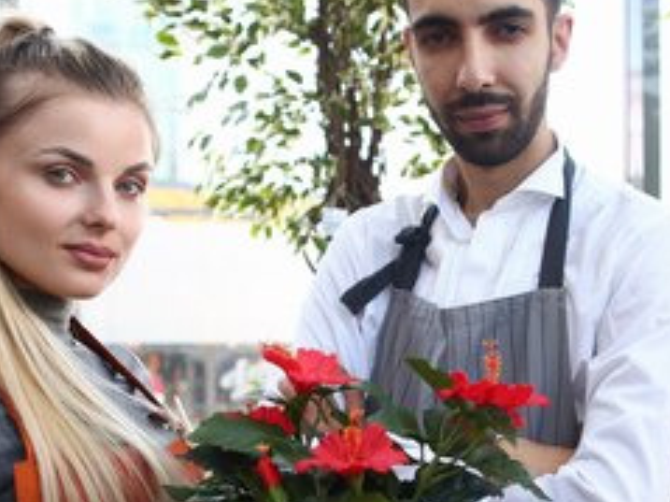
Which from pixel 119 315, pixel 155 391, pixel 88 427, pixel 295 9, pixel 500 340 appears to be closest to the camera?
pixel 88 427

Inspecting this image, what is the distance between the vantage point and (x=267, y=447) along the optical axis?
3.11 feet

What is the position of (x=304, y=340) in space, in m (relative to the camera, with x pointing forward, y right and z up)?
(1.72, -0.04, -0.12)

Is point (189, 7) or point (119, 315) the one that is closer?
point (189, 7)

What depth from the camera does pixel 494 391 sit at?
3.26ft

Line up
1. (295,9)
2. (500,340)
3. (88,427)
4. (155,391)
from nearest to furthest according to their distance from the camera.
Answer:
(88,427) < (155,391) < (500,340) < (295,9)

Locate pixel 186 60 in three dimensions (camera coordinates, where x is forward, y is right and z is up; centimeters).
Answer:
(388, -43, 55)

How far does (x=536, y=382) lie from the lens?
1.55 metres

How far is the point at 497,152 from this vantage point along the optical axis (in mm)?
1646

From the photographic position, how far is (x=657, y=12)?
416 centimetres

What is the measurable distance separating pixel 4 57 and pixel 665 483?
0.83 metres

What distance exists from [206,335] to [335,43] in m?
1.14

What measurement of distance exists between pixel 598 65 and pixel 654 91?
212mm

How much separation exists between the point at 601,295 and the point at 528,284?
10cm

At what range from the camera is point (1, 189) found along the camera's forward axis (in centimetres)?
113

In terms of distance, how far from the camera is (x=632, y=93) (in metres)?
4.23

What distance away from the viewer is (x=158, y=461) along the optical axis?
3.70 feet

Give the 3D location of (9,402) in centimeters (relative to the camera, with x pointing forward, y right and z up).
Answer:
(107, -26, -12)

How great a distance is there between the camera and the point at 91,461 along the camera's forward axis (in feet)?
3.48

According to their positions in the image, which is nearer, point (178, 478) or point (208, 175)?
point (178, 478)

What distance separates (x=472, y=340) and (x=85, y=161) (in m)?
0.63

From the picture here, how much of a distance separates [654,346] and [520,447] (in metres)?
0.20

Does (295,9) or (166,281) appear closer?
(295,9)
